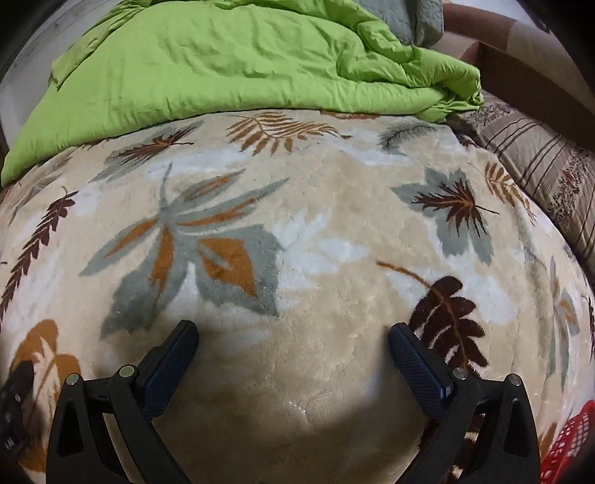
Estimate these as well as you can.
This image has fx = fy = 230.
<question>Guess how far the spot at (182,279) is from the lens. Answer in m.</question>
<answer>roughly 0.121 m</answer>
<question>Give me the range from the camera to the spot at (386,125). Answer in m.</question>
<answer>roughly 0.309 m</answer>
<question>Say which is nearer to the lens: the spot at (191,82) or the spot at (393,210).</question>
<answer>the spot at (393,210)</answer>
<question>Say the depth of the spot at (407,279). Answer in m.</question>
<answer>roughly 0.126 m</answer>
<question>Please report the distance between the lens and the spot at (405,159). Answer in m.</question>
<answer>roughly 0.234 m</answer>
